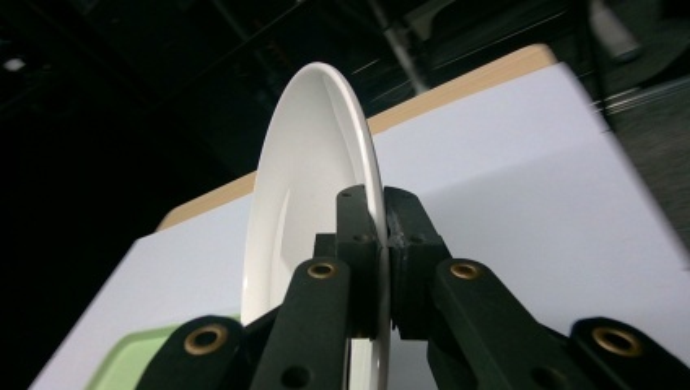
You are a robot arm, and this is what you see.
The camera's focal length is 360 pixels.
**distance from the spot at pixel x=627, y=236 to the spot at pixel x=241, y=262?
[1] 0.382 metres [2] 0.259 metres**
1

**Depth estimate for the spot at pixel x=531, y=262, please.
[1] 0.236 metres [2] 0.500 metres [3] 0.344 metres [4] 0.162 metres**
1

**Can you tell how far the spot at pixel x=225, y=124 is from the camera?
[1] 1.531 metres [2] 7.070 metres [3] 3.290 metres**
1

**What's the range from the camera to the spot at pixel x=241, y=262?
[1] 0.275 metres [2] 0.442 metres**
2

